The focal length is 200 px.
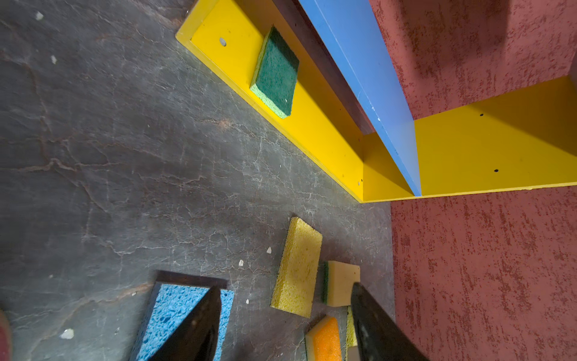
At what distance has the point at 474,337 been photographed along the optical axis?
0.56m

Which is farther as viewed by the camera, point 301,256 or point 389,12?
point 389,12

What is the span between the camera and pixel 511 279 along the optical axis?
0.56 metres

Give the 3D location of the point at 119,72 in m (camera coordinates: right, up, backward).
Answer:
(-0.148, 0.088, -0.180)

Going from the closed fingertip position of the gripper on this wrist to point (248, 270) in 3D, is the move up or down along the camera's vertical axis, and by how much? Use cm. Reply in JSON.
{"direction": "down", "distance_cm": 5.4}

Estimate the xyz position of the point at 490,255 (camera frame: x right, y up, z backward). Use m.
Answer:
(0.607, -0.212, -0.601)

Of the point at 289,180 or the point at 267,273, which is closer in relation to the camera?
the point at 267,273

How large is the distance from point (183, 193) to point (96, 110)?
0.09 meters

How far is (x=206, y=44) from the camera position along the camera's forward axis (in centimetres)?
23.9

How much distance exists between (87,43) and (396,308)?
92.1cm

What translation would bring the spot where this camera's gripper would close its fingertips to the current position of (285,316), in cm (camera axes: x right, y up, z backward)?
(0.0, -13.1, -19.3)

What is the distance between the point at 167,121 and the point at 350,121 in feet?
1.52

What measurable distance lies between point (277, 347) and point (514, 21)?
2.375 feet

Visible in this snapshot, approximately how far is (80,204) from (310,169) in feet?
1.04

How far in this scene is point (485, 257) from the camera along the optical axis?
0.61 m

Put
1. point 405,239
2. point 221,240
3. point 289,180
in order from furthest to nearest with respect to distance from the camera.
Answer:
point 405,239 > point 289,180 > point 221,240

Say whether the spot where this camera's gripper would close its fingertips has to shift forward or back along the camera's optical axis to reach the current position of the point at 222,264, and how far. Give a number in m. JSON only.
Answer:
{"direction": "forward", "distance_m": 0.133}

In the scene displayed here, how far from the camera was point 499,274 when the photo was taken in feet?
1.89

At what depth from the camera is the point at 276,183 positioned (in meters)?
0.31

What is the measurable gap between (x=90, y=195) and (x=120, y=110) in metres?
0.07

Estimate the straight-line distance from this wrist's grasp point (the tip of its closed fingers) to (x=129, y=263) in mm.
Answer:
147

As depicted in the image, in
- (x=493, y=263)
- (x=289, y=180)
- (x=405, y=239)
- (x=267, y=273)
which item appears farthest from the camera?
(x=405, y=239)

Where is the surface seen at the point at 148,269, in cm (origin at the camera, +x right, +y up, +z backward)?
(-11.9, -7.3, -17.5)

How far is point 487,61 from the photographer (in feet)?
1.64

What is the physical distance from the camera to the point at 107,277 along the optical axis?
155mm

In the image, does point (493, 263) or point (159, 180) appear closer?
point (159, 180)

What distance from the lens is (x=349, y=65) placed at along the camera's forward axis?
8.38 inches
